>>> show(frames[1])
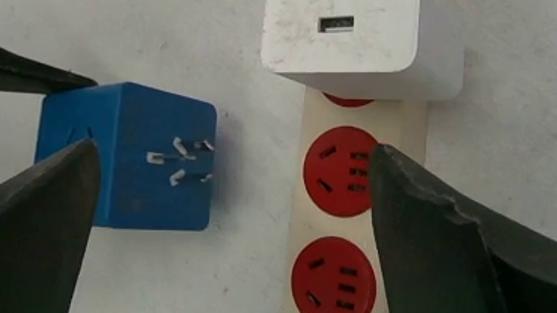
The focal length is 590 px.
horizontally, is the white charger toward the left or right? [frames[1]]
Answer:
right
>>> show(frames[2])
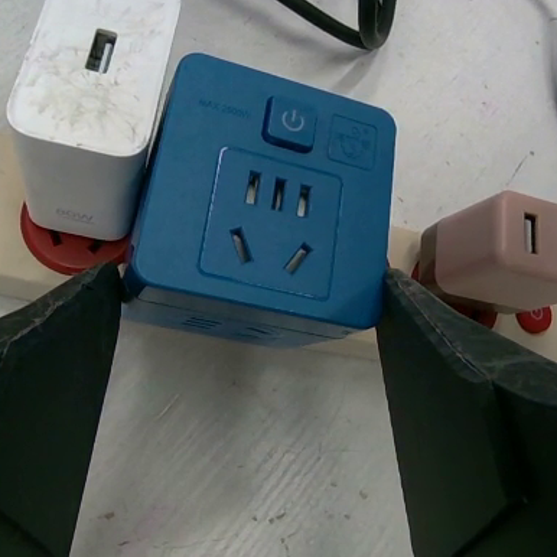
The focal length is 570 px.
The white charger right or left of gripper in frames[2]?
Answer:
left
